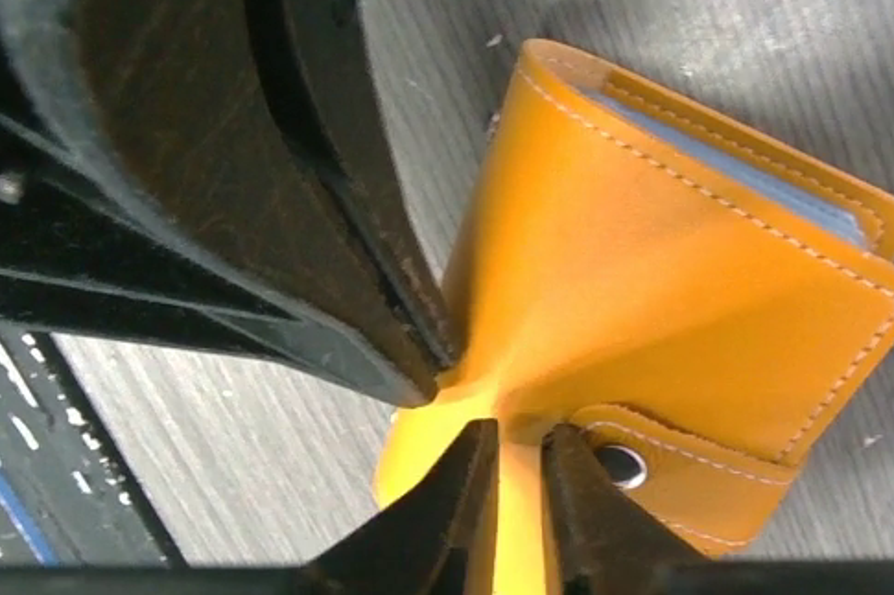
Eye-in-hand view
- the card holder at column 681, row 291 forward separation from the jaw tips along the gripper's axis (inches): 0.2
- the card holder left/right of gripper: right
